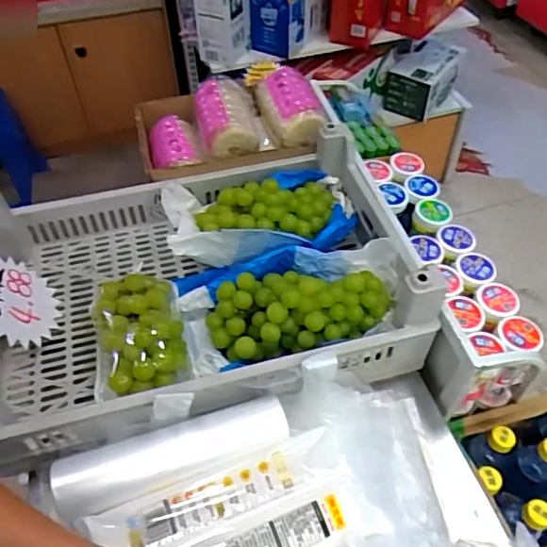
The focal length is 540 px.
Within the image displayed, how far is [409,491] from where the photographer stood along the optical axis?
24.04 inches

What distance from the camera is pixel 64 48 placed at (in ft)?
7.72

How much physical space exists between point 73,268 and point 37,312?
10.5 centimetres

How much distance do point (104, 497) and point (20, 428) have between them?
11.8 centimetres

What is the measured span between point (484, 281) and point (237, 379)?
1.182 ft

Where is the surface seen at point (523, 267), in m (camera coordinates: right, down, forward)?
(0.945, -0.023, 2.029)

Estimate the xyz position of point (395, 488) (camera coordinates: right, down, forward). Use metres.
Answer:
(0.137, 0.241, 0.601)

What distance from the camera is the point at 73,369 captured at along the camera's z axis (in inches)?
27.91

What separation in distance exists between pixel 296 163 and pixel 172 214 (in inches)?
8.74

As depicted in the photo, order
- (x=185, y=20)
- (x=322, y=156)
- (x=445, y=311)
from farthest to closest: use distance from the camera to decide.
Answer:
(x=185, y=20) → (x=322, y=156) → (x=445, y=311)

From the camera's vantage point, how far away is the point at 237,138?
2.830 ft

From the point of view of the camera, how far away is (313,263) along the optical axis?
753mm

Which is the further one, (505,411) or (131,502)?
(505,411)

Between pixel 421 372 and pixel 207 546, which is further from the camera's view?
pixel 421 372

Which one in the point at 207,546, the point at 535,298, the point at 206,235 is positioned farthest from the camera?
the point at 535,298

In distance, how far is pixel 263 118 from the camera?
3.076 feet

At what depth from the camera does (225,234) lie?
2.399ft

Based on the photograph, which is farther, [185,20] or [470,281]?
[185,20]

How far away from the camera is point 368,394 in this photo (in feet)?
2.26

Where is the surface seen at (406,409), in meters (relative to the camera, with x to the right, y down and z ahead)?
(0.168, 0.172, 0.679)

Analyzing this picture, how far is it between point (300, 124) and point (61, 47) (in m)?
1.89

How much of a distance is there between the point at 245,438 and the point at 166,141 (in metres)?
0.54

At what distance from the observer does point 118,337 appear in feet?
2.15
